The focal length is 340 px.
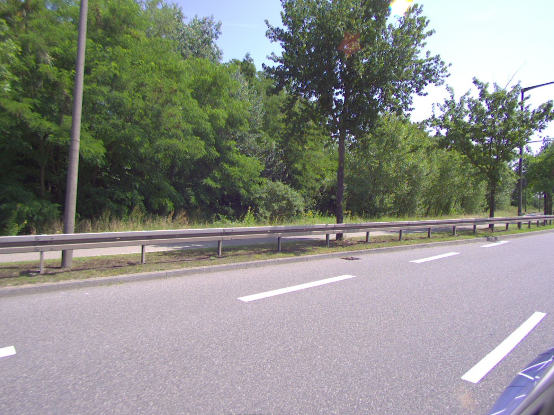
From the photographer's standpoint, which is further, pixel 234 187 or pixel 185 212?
pixel 234 187

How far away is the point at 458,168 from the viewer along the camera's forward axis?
28.7 meters

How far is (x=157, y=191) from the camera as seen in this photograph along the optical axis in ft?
53.1

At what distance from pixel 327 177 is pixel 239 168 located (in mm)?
8875

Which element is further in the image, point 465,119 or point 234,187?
point 234,187

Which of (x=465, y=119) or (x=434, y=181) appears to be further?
(x=434, y=181)

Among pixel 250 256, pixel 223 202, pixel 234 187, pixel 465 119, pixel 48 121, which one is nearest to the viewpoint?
pixel 250 256

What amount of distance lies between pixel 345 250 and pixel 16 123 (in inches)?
441

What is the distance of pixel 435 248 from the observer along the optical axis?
12.4 meters

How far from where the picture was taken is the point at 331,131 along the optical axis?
43.1 ft

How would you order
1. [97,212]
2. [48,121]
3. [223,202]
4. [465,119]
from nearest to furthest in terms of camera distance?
1. [48,121]
2. [97,212]
3. [465,119]
4. [223,202]

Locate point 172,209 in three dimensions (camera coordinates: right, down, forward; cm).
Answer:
(-572, 8, 1837)

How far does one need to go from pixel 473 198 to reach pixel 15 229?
35.0 m

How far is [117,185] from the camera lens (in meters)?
14.6

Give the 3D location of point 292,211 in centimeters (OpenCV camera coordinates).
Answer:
(84, 22, 1924)

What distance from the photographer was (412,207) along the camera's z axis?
2691 centimetres

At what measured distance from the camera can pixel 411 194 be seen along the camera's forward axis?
25826 mm

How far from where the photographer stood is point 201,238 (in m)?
8.24

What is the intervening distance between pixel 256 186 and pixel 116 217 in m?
7.86

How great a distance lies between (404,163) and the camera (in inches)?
955

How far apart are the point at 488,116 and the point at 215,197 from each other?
14398 millimetres

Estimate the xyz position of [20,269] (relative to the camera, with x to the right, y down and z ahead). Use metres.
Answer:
(-5.16, 1.21, 6.58)

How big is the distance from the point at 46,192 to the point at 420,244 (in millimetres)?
14731
